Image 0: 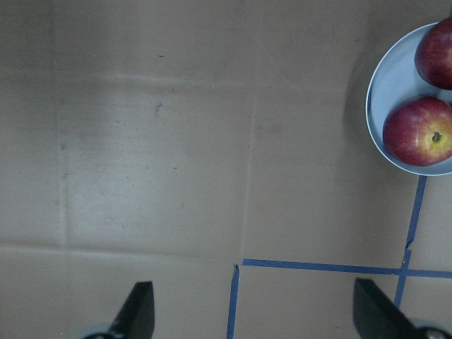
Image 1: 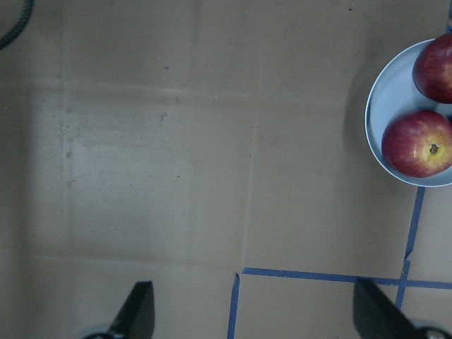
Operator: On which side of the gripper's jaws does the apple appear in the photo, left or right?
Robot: right
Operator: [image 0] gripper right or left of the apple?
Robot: left
